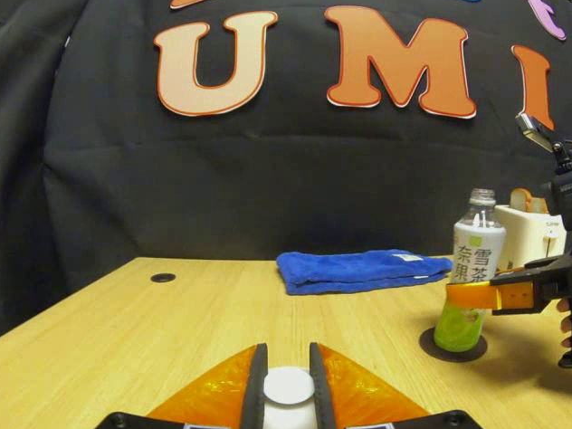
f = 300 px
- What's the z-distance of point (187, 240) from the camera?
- Roughly 0.704 m from the viewpoint.
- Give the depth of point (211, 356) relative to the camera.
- Somewhere near 0.310 m.
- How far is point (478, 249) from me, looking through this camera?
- Approximately 0.256 m.
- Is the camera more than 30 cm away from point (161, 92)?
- yes
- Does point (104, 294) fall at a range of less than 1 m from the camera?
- yes
